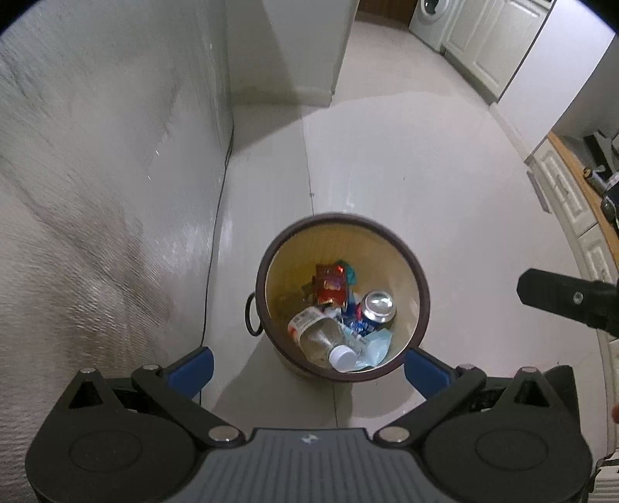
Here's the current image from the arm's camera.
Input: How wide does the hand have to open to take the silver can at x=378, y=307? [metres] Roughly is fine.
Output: approx. 0.06 m
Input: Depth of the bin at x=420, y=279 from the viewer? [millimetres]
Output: approx. 404 mm
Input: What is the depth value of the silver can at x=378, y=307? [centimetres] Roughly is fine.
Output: approx. 46 cm
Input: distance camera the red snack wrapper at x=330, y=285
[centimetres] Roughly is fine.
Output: approx. 50 cm
